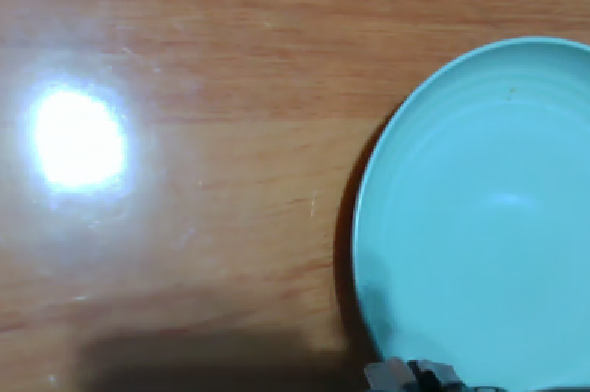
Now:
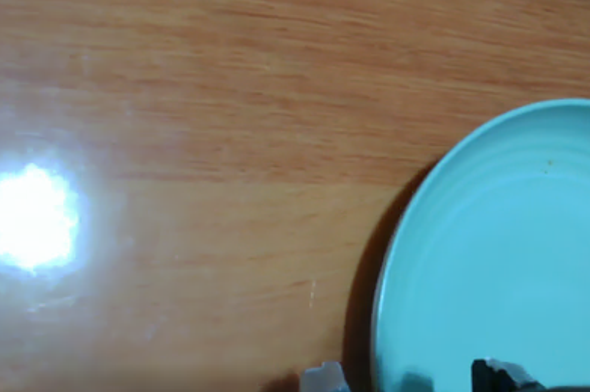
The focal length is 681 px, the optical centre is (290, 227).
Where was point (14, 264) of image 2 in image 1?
[79, 192]
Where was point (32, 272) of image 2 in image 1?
[93, 197]
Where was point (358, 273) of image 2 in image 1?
[346, 190]
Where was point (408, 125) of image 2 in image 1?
[388, 65]
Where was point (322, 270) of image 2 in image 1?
[316, 189]
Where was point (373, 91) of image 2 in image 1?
[358, 37]
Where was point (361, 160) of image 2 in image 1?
[348, 97]
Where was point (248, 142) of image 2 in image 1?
[253, 88]
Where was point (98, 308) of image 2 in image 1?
[143, 224]
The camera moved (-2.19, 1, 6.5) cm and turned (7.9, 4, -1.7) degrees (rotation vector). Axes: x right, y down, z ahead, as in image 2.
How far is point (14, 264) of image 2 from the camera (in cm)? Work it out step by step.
In image 1: (79, 192)
Lens distortion: small
Corrected for the turn = (79, 192) rotated by (-7.9, -4, 1.7) degrees = (25, 279)
Disparity in y = 279 - 264 = 15 px
Pixels from centre = 279 - 227 = 52 px
Depth = (focal length * move down - pixels from centre * move ahead) / disparity = (681 * 1 - 52 * 6.5) / 15 = (681 - 338) / 15 = 343 / 15 = 22.9 cm
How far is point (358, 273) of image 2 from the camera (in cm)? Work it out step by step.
In image 1: (346, 190)
Lens distortion: small
Corrected for the turn = (346, 190) rotated by (-7.9, -4, 1.7) degrees = (298, 285)
Disparity in x = 298 - 358 = -60 px
Pixels from centre = 298 - 290 = 8 px
Depth = (focal length * move right - pixels from centre * move ahead) / disparity = (681 * (-2.19) - 8 * 6.5) / (-60) = (-1491.39 - 52) / (-60) = -1543.39 / (-60) = 25.7 cm
